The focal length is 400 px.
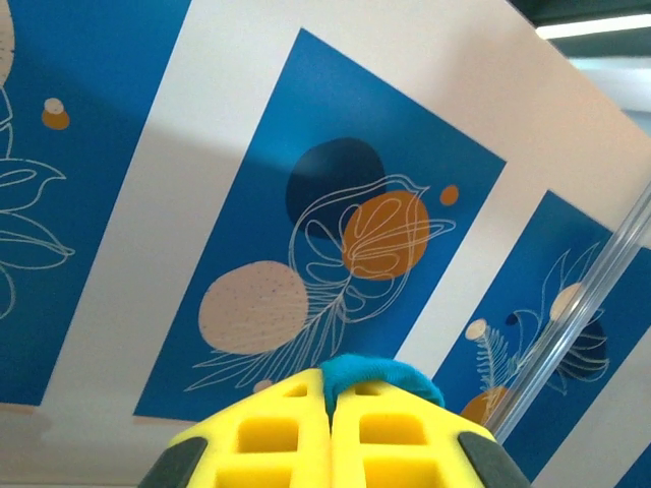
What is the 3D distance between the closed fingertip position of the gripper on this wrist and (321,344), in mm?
616

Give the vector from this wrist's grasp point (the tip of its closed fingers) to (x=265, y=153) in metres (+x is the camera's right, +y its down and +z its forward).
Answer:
(-0.082, -0.156, 0.443)

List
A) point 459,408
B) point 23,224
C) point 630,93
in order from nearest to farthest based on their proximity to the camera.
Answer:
point 23,224 < point 459,408 < point 630,93

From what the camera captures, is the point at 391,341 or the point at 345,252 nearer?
the point at 345,252

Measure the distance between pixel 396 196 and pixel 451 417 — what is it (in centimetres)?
58.1

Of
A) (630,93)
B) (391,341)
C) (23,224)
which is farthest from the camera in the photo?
(630,93)

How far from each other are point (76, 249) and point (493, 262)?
0.69 meters

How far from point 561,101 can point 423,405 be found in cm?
76.6

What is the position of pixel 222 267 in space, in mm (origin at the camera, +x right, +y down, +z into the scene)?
(-149, 35, 576)

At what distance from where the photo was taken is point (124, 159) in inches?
18.89

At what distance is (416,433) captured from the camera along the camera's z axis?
70mm

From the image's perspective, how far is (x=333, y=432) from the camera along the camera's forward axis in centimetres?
6.5

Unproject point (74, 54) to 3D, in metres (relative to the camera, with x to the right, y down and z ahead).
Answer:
(-0.270, -0.203, 0.425)

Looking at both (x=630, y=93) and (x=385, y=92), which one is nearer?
(x=385, y=92)

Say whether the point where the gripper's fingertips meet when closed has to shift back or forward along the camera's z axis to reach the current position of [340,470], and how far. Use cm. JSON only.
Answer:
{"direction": "back", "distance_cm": 3.7}

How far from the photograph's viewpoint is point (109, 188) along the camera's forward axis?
487 mm

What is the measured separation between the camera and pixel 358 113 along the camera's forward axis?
560 millimetres

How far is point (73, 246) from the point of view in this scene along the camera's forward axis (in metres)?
0.50

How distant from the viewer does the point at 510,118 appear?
652mm

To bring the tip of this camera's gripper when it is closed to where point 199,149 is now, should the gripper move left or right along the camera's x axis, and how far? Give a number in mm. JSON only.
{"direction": "left", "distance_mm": 162}

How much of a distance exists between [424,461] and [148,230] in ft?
1.73

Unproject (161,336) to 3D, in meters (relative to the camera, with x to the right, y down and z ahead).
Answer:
(-0.242, 0.136, 0.584)

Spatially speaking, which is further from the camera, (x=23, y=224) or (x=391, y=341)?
(x=391, y=341)

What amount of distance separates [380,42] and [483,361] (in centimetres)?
68.2

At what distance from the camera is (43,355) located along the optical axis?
0.54 meters

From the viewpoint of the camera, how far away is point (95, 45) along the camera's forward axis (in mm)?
428

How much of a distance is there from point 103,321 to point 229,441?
0.57m
